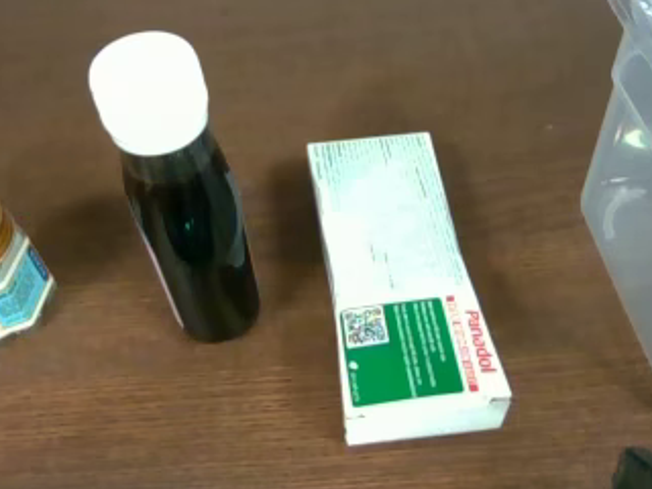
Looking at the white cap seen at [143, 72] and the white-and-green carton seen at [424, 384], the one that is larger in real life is the white-and-green carton.
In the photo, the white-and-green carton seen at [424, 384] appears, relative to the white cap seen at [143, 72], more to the right.
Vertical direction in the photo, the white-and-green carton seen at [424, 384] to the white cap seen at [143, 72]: up.
